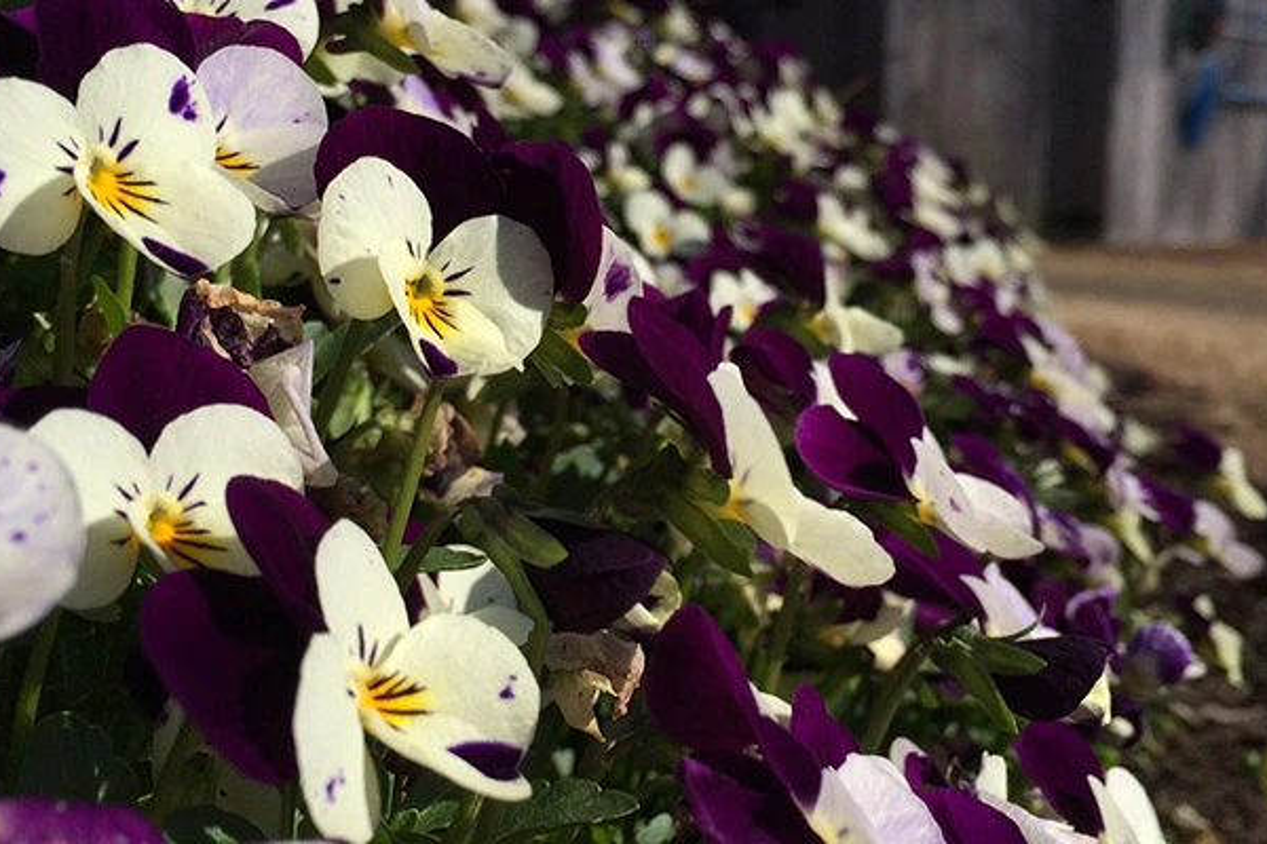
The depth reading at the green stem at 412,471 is 306 mm.
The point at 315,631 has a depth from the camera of 250 mm.
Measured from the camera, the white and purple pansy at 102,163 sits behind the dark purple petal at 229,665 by 40 mm.
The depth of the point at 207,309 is 310 mm.
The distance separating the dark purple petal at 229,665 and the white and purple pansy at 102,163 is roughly 71 mm.
